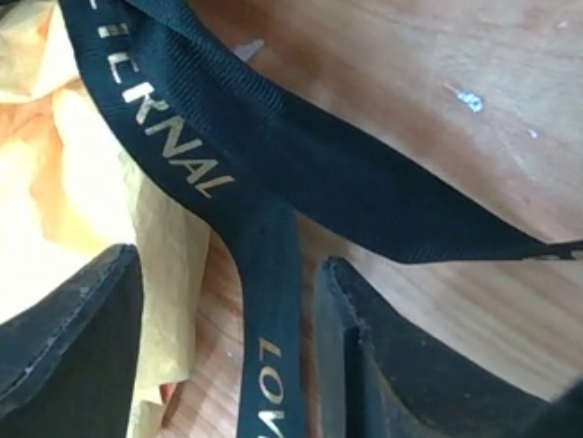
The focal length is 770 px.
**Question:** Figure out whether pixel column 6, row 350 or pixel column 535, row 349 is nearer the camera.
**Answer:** pixel column 6, row 350

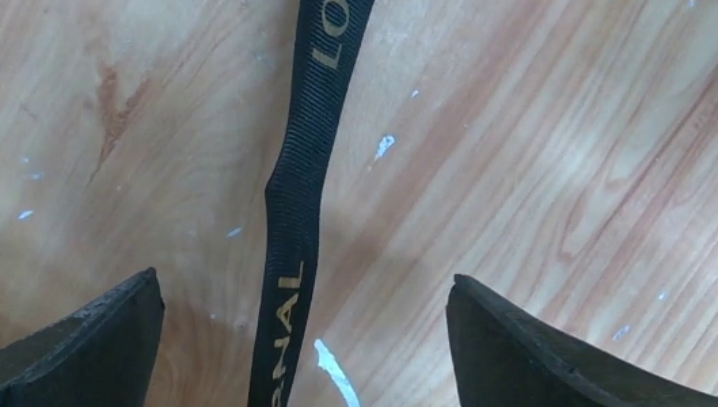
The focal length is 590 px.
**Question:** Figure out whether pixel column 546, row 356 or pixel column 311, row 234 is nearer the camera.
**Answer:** pixel column 546, row 356

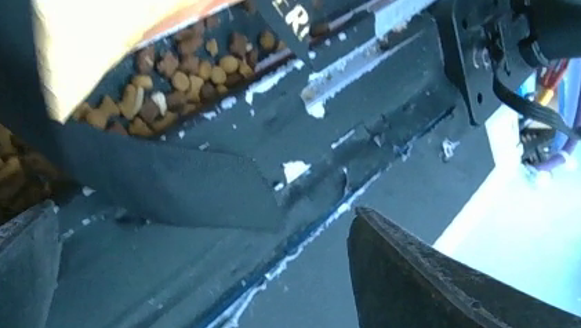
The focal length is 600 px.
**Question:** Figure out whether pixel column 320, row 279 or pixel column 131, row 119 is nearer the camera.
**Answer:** pixel column 131, row 119

